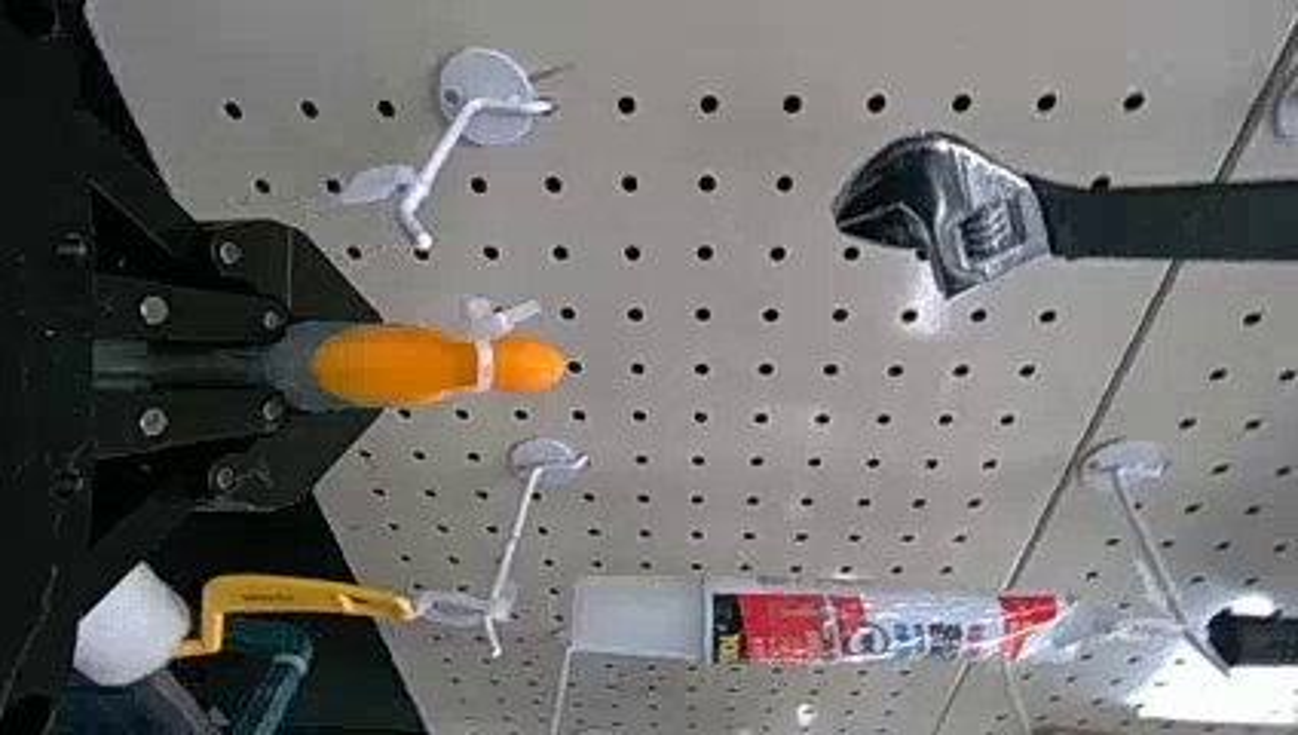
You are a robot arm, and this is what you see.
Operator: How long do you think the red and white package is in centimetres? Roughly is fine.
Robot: It's 14cm long.
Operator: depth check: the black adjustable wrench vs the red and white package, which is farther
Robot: the red and white package
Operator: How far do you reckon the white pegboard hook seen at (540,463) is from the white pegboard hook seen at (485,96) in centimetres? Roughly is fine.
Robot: Straight line: 18cm.
